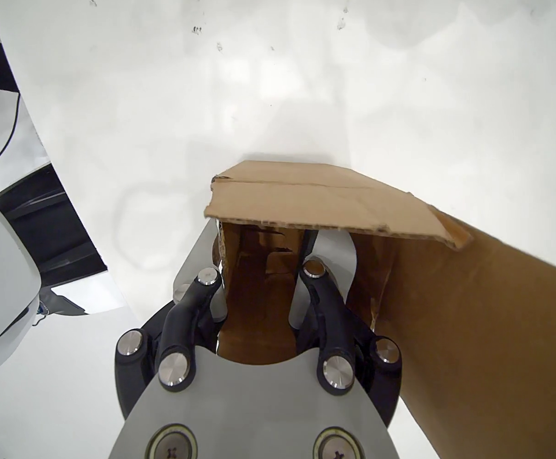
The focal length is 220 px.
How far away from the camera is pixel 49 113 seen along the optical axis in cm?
14.9

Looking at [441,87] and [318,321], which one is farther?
[441,87]

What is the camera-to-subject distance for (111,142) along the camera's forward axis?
15.7 cm

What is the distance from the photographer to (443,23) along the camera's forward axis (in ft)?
0.413

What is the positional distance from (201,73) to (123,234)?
146 millimetres

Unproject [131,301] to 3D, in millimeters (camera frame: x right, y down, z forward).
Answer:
(-147, 72, 212)

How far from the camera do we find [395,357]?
2.74 inches

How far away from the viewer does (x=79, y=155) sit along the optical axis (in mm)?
161

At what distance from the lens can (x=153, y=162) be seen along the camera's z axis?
162 mm

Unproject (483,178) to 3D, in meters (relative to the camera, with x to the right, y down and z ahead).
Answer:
(0.156, -0.038, 0.162)

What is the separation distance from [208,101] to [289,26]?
0.236ft

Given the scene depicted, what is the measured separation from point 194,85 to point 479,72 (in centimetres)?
19.6

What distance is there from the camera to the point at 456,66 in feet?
0.443

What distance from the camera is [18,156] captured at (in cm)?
46.4

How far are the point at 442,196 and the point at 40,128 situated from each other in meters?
0.322

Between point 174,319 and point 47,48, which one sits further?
point 47,48

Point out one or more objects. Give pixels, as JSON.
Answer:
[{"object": "carton", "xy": [467, 313]}]

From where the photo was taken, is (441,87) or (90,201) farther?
(90,201)
